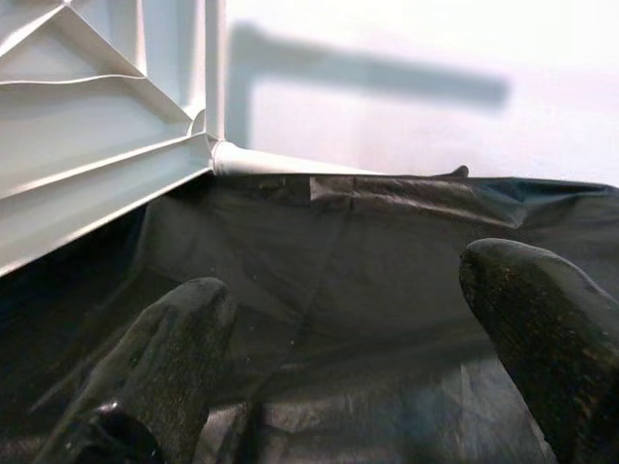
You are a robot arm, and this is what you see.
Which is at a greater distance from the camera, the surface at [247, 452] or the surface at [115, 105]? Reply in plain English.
It's the surface at [115, 105].
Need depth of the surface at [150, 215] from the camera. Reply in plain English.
36.8 cm, roughly.
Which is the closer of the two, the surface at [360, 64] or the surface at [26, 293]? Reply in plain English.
The surface at [26, 293] is the nearer one.
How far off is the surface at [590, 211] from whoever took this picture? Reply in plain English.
39.2 cm or so.
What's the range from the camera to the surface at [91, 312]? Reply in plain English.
23.6 cm or so.
